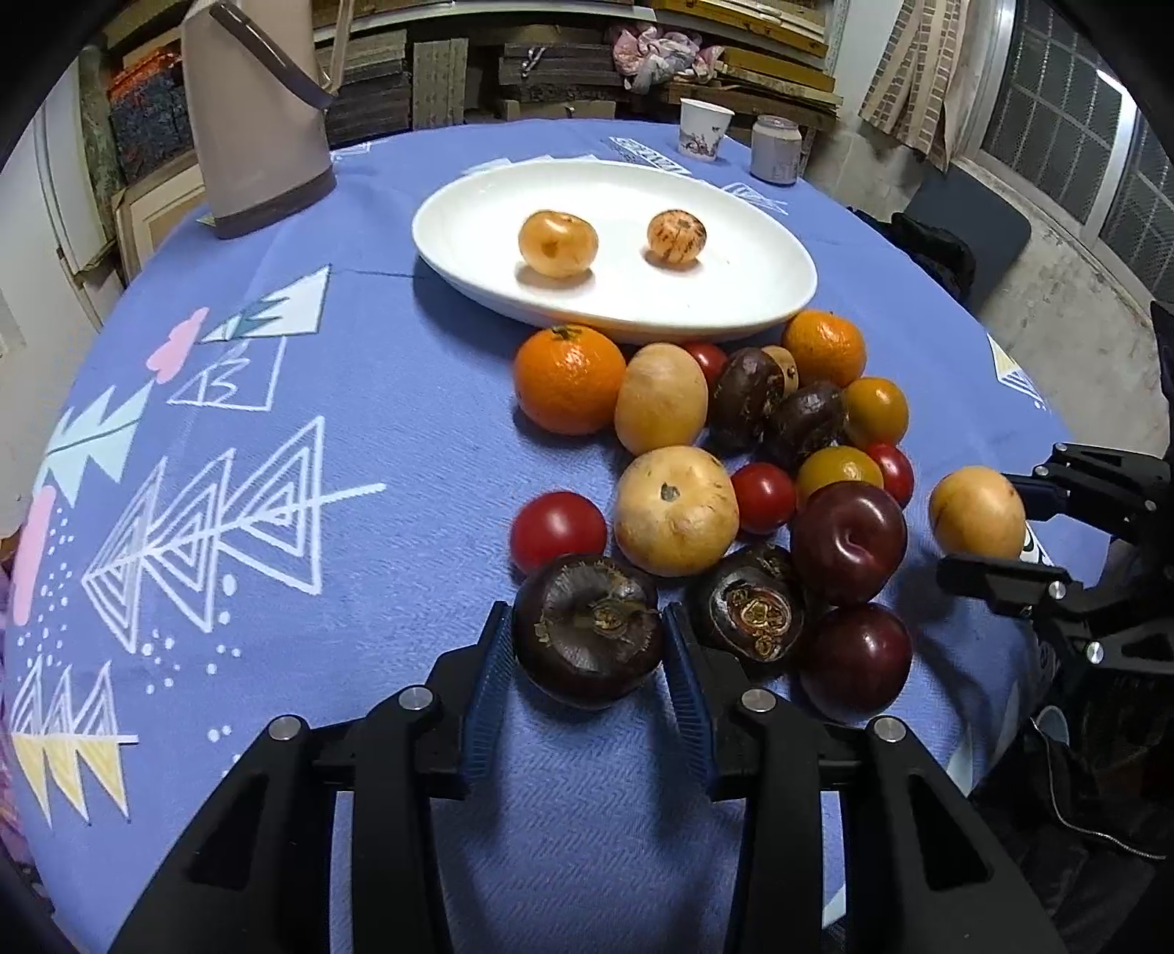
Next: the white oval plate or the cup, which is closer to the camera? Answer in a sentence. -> Depth-wise, of the white oval plate and the cup, the nearer is the white oval plate.
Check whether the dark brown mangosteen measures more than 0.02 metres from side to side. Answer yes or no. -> yes
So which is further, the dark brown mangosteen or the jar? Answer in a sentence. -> Comparing the jar and the dark brown mangosteen, the more distant object is the jar.
